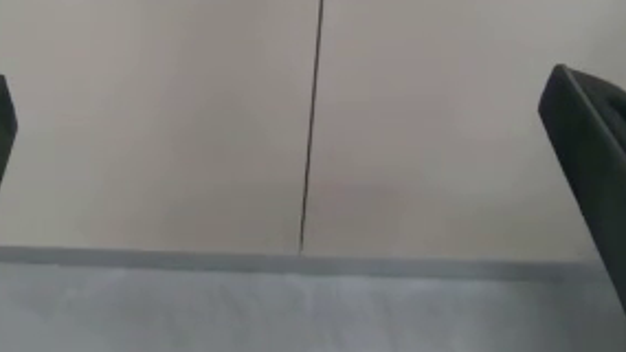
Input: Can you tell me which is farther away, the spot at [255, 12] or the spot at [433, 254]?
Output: spot at [433, 254]
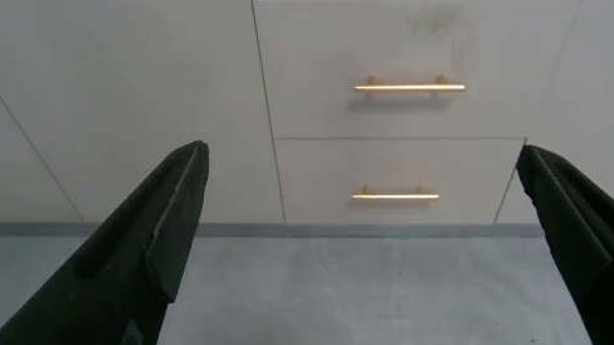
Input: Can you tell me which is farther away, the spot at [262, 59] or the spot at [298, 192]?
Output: spot at [298, 192]
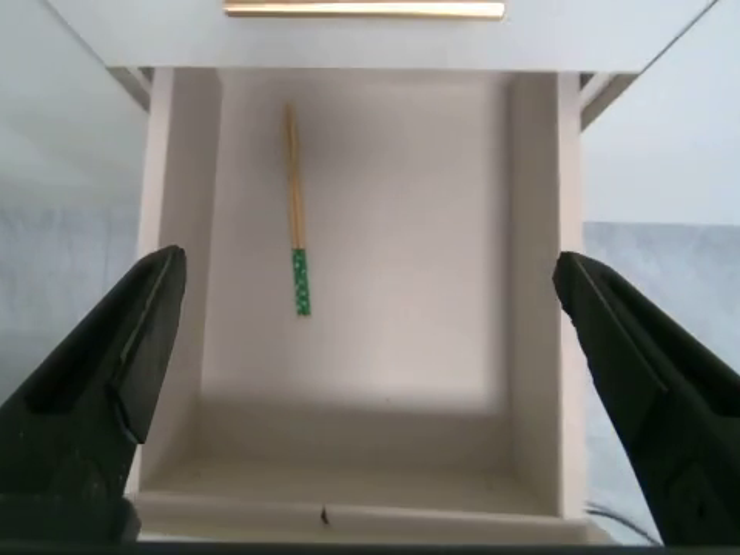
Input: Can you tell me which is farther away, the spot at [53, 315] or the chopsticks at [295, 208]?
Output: spot at [53, 315]
